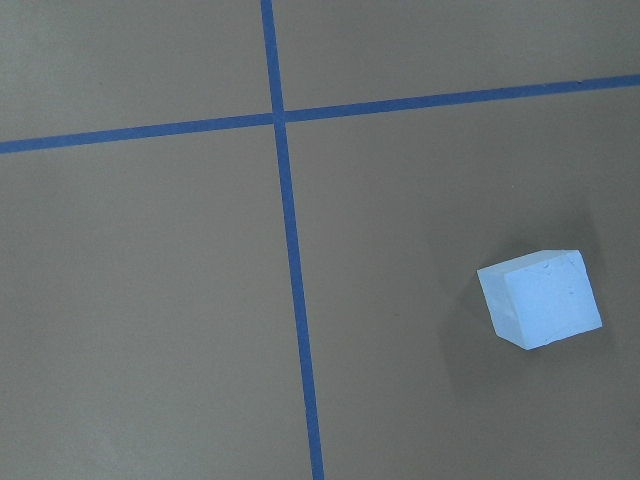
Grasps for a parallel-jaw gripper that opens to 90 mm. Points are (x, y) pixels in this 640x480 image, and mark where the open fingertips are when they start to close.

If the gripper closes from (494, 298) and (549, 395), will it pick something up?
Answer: No

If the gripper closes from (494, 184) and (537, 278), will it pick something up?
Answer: No

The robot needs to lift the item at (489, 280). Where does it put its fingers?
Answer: [[518, 246], [550, 344]]

